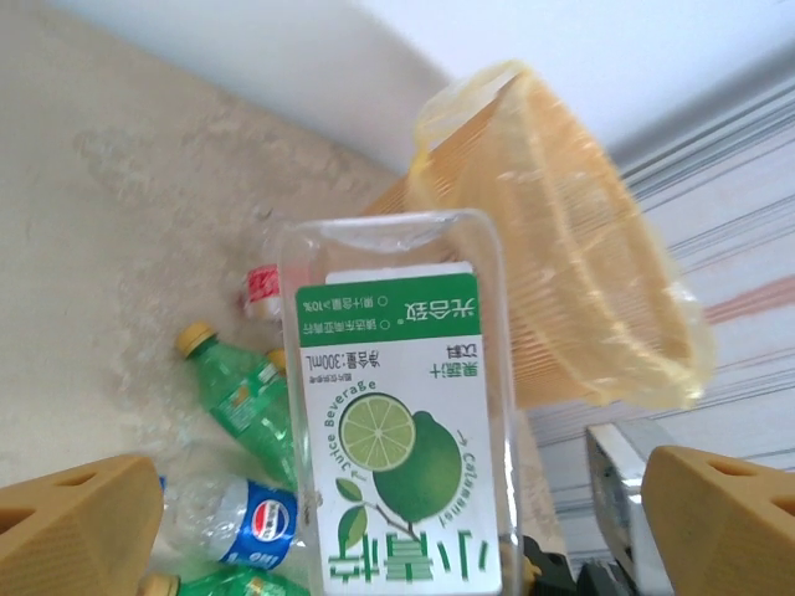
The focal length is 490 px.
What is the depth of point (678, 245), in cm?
74.5
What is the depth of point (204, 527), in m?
0.32
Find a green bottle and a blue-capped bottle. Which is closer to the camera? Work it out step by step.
Green bottle: pixel (241, 385), depth: about 37.6 cm
Blue-capped bottle: pixel (225, 518), depth: about 32.6 cm
Compare the depths: 32.6 < 37.6
Closer to the camera: blue-capped bottle
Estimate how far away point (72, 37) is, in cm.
44.6
